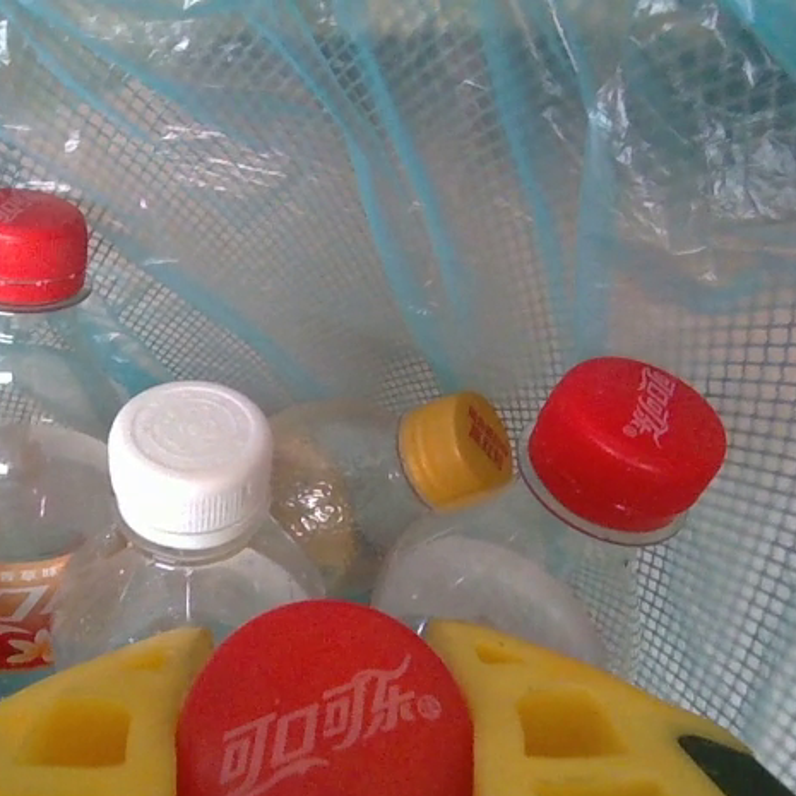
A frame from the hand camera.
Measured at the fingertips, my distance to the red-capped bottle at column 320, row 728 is 0.03 m.
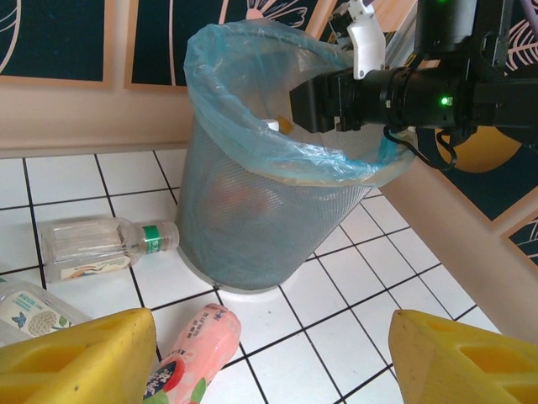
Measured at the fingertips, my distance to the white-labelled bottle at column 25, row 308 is 0.34 m.
